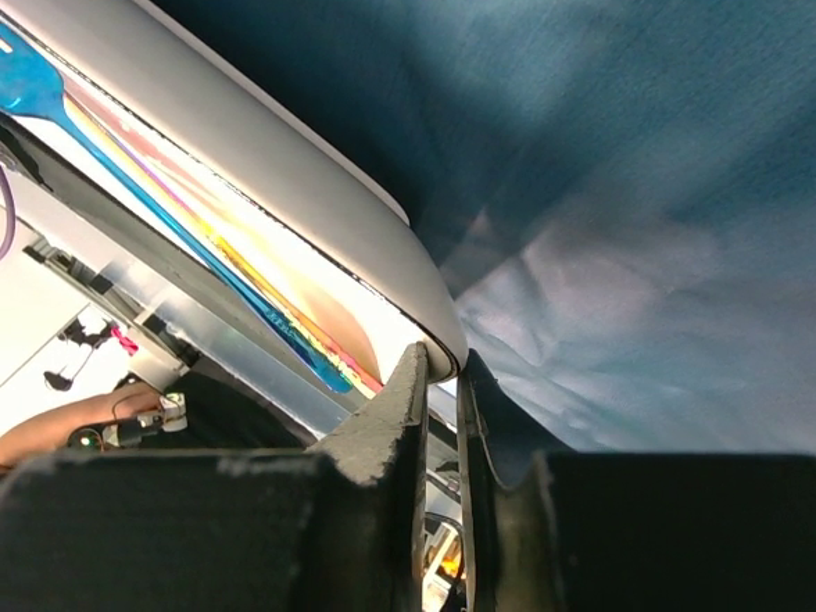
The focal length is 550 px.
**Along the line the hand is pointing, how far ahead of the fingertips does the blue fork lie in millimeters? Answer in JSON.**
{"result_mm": 91}

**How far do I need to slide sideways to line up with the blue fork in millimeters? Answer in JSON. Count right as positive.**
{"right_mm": -139}

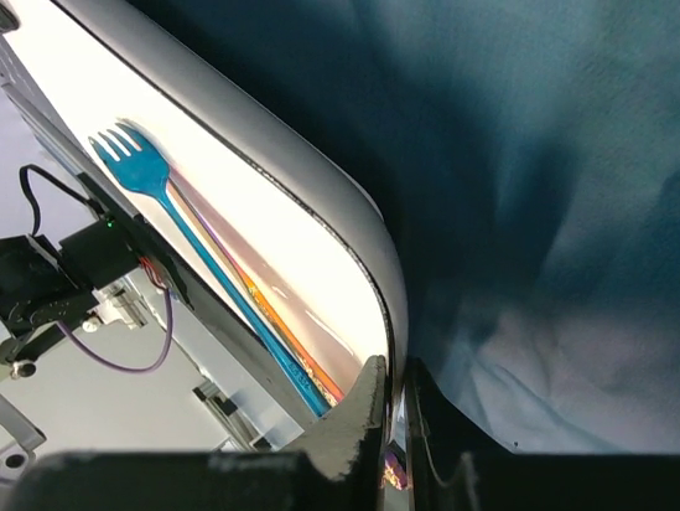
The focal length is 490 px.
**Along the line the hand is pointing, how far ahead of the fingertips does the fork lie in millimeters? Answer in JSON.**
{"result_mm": 114}

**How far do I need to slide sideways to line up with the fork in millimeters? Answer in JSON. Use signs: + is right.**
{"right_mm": -122}

